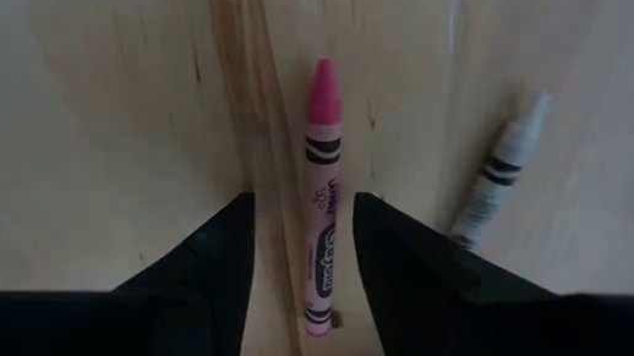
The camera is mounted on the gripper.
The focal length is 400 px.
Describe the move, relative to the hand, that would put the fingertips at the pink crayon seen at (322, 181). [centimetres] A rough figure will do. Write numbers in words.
right: zero centimetres, up: one centimetre and back: zero centimetres
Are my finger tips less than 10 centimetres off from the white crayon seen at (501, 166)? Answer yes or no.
yes
